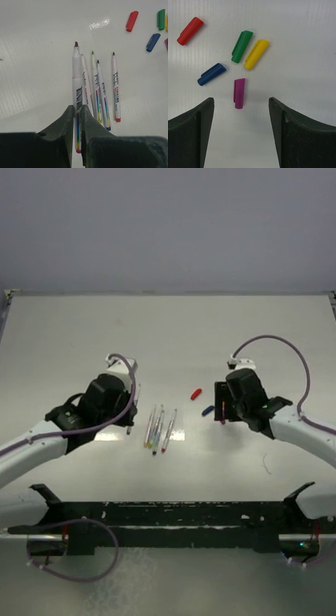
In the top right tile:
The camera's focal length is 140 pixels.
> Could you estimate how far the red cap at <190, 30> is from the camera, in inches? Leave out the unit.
6.8
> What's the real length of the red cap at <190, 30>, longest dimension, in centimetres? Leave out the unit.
4.1
